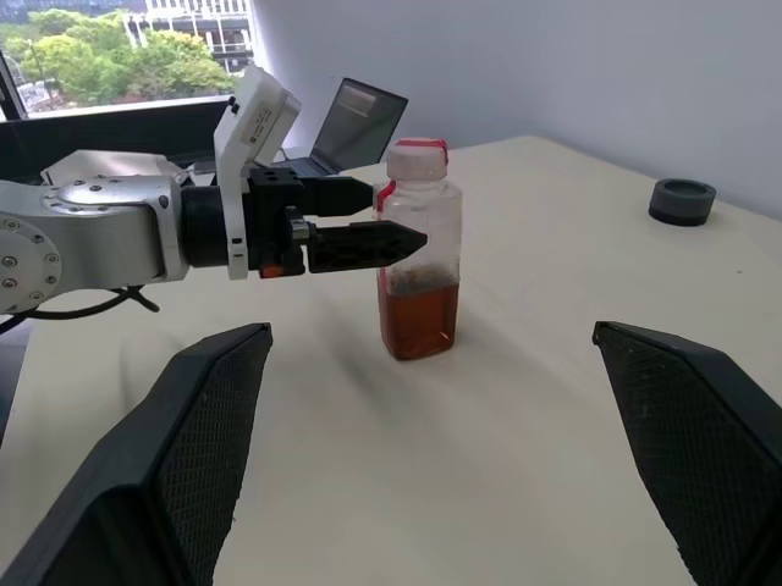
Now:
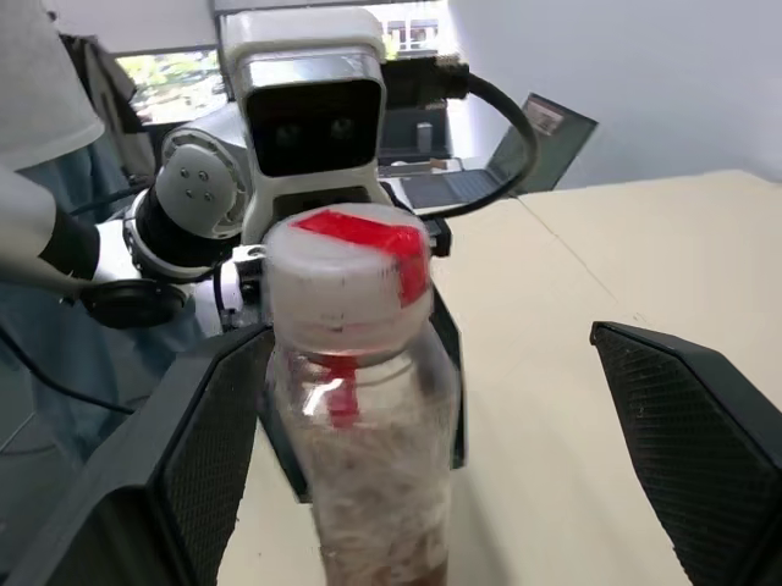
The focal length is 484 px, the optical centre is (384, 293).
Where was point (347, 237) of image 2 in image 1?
moved
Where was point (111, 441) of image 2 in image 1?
on the gripper
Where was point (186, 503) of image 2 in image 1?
on the gripper
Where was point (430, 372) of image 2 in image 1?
moved
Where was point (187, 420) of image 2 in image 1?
on the gripper
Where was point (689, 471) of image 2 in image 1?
on the gripper
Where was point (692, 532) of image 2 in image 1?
on the gripper
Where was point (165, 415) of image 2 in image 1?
on the gripper
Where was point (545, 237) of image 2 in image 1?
hidden
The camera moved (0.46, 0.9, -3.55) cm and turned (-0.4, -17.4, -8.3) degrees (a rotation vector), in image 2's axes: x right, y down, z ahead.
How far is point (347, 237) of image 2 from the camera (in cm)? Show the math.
Same point in image 1: it moved, so can't triangulate
Depth by eye: about 10.0 cm
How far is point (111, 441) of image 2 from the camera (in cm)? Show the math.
Same point in image 1: it moves with the camera, so can't triangulate
Depth by eye: about 6.1 cm
